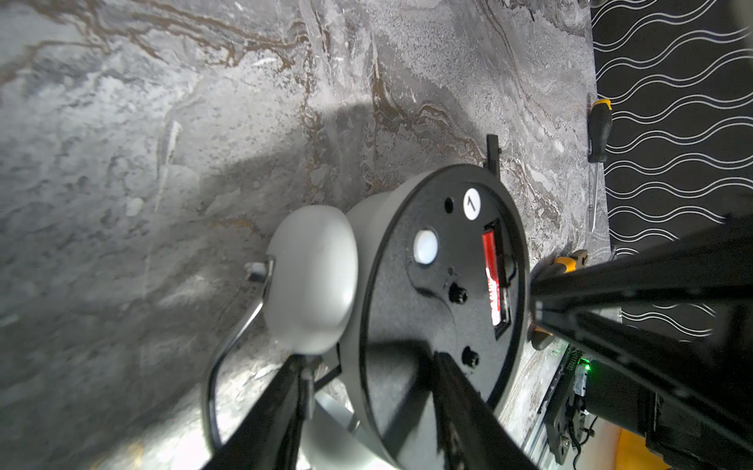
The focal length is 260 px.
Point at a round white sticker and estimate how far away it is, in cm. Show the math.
Position in the image: (471, 199)
Endpoints: (470, 219), (472, 188)
Apparent size = √((472 - 470)² + (219 - 188)²) = 31 px
Physical size ≈ 1.3 cm
Distance from the camera = focal length × physical size / apparent size = 260 × 1.3 / 31 = 10.9 cm
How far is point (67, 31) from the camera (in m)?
0.071
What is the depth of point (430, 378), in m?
0.095
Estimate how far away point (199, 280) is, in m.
0.091
